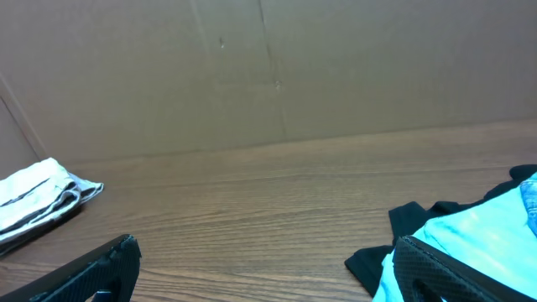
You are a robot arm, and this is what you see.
In the pointing direction, the distance still to close between the jaws and the T-shirt at pixel column 470, row 239 is 14.2 cm.
The lateral shift required before the jaws line up with the T-shirt at pixel column 470, row 239 is 20.8 cm to the right.
